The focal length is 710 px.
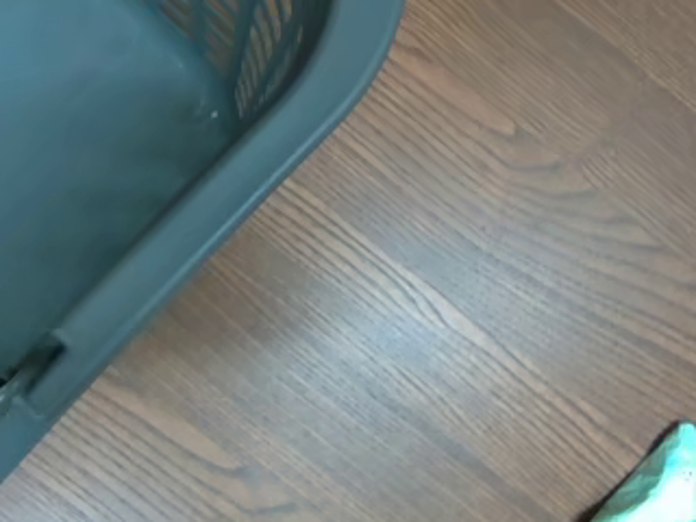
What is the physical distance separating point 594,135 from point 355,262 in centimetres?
18.7

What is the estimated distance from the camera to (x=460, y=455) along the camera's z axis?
46.7 cm

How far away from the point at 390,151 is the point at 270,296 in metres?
0.123

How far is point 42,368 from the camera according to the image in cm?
17.2

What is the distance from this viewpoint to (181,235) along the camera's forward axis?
0.177 meters

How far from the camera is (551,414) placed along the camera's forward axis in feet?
1.558

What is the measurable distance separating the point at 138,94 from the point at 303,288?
0.160 m

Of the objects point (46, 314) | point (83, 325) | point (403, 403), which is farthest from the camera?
point (403, 403)

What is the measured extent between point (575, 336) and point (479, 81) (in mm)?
183

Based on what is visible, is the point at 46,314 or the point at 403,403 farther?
the point at 403,403

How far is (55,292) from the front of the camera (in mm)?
430

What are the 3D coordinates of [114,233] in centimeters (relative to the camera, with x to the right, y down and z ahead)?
(-14.4, -1.7, 43.5)

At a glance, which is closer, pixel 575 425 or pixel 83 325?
pixel 83 325

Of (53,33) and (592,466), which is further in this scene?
(592,466)

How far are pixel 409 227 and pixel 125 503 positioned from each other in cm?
25.0

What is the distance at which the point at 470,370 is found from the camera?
1.537 ft

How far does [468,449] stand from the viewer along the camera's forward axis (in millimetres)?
468

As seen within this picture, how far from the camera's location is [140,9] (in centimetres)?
43.4

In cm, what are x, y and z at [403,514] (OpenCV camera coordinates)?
(3.6, 16.3, 46.2)

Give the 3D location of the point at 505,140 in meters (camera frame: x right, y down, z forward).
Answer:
(0.106, -0.082, 0.474)

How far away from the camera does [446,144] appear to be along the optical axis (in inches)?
18.49

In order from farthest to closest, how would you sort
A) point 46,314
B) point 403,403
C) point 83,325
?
point 403,403 → point 46,314 → point 83,325

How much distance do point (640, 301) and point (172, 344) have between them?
31.3cm
